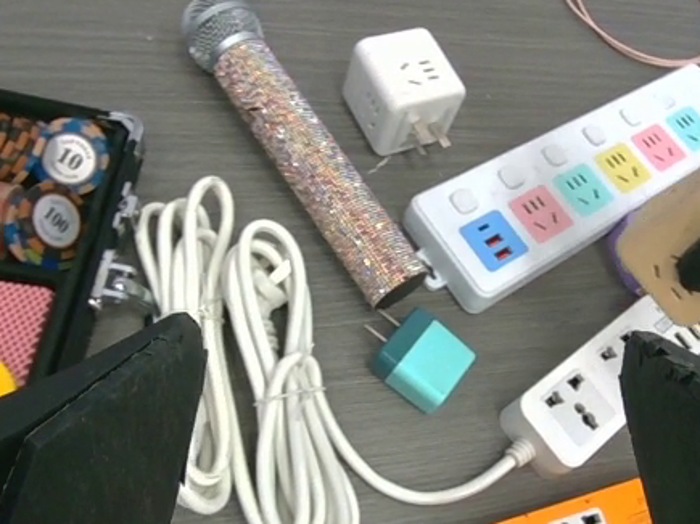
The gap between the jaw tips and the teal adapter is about 23.3 cm.
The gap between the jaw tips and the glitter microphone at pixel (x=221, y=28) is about 34.4 cm.
